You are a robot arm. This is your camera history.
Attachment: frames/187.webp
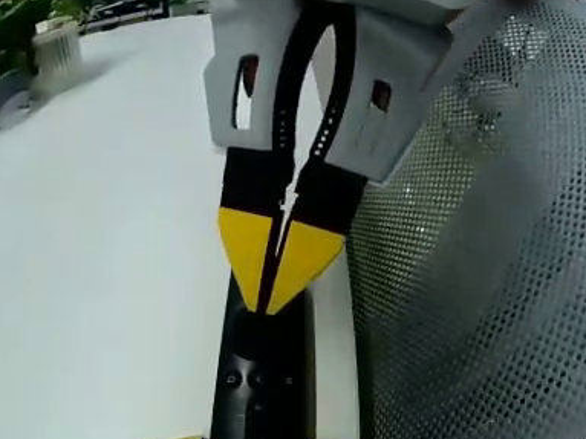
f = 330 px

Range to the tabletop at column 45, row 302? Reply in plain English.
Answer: Relative to the camera, the tabletop at column 45, row 302 sits at a depth of 146 millimetres.
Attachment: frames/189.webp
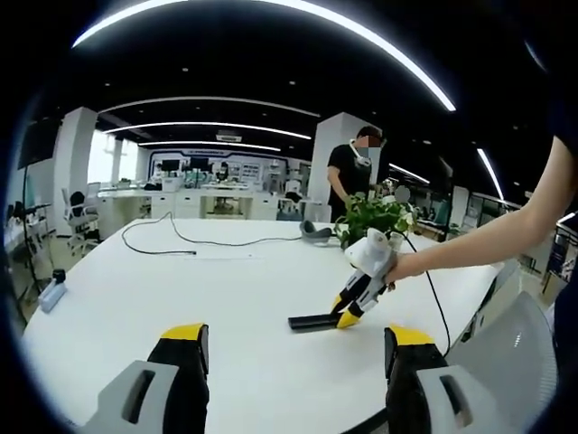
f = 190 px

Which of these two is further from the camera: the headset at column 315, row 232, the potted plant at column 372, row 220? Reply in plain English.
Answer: Between the headset at column 315, row 232 and the potted plant at column 372, row 220, the object deeper in the scene is the headset.
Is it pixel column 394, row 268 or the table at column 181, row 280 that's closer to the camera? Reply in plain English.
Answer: Between pixel column 394, row 268 and the table at column 181, row 280, the lens is nearest to pixel column 394, row 268.
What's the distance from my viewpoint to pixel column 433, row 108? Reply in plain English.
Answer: The camera depth at pixel column 433, row 108 is 2010 millimetres.
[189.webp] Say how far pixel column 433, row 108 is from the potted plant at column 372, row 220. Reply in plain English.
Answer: A string stretched from pixel column 433, row 108 to the potted plant at column 372, row 220 would measure 2977 millimetres.
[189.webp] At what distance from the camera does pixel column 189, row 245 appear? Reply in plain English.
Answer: The camera depth at pixel column 189, row 245 is 650 millimetres.
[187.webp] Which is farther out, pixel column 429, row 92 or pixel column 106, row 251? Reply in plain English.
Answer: Comparing pixel column 429, row 92 with pixel column 106, row 251, the object at greater depth is pixel column 106, row 251.
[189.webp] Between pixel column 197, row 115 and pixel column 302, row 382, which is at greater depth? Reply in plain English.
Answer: Of pixel column 197, row 115 and pixel column 302, row 382, the more remote from the camera is pixel column 197, row 115.
